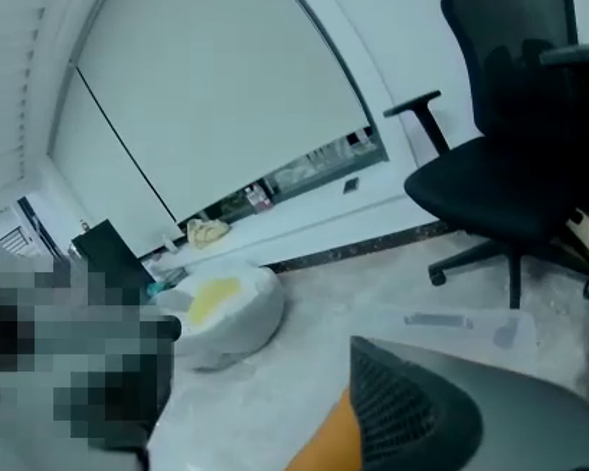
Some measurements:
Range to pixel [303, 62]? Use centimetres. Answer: 91.3
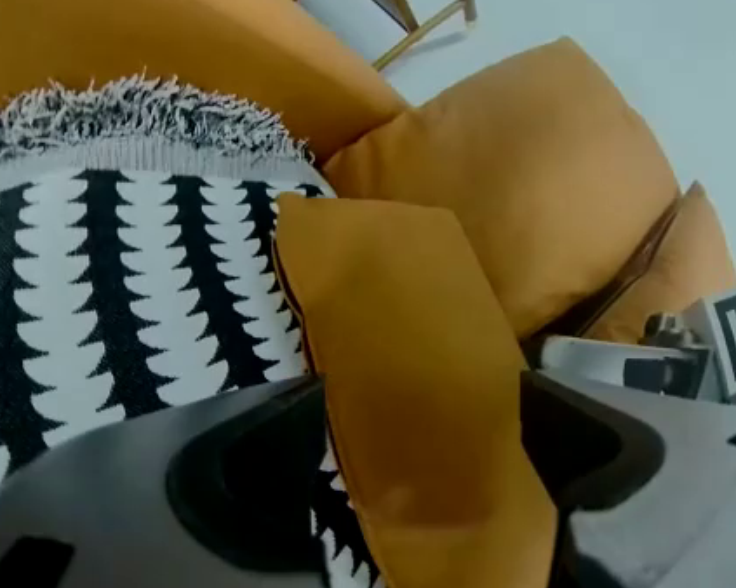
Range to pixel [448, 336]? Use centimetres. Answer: 17.0
